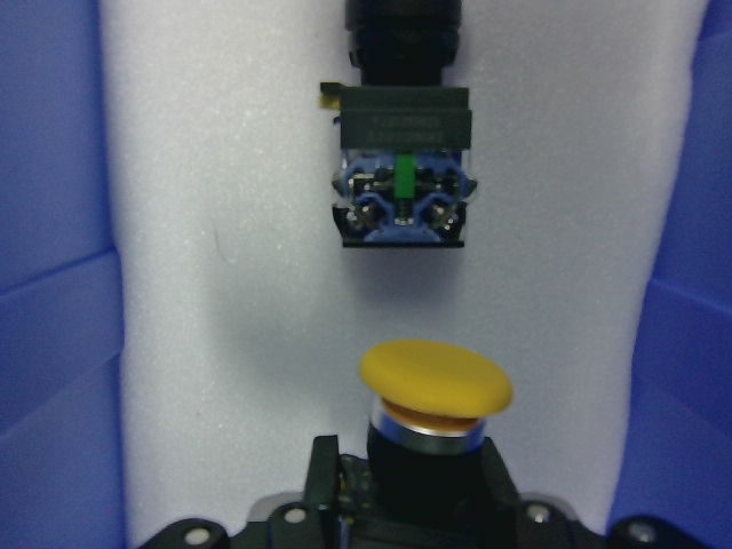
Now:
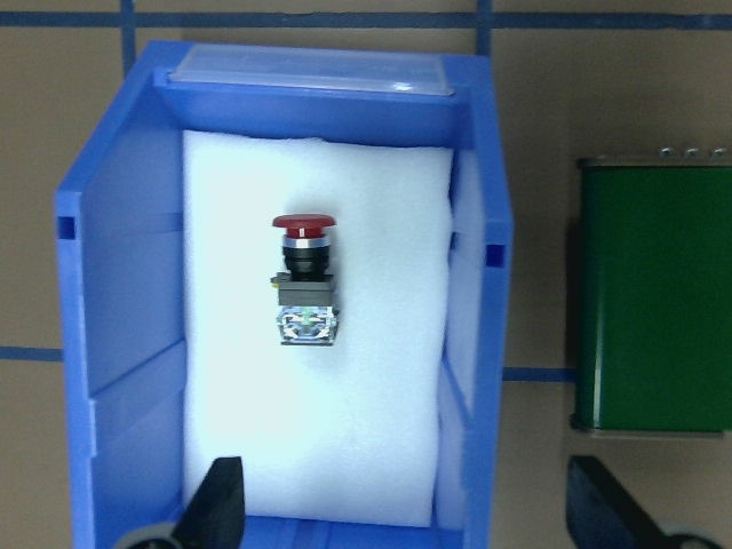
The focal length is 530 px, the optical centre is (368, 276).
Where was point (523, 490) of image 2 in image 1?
hidden
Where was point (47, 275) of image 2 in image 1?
out of view
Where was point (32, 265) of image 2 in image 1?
out of view
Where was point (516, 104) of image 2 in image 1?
out of view
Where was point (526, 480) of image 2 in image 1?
hidden
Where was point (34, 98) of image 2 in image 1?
out of view
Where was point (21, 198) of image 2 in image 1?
out of view
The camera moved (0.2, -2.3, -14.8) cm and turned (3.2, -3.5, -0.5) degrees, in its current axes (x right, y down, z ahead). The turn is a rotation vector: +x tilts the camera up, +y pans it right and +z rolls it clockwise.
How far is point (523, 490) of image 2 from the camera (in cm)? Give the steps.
Same point in image 1: hidden, so can't triangulate
Depth by eye ≈ 37.0 cm
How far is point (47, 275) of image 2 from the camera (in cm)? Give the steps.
Same point in image 1: out of view, so can't triangulate
Depth by eye ≈ 35.2 cm
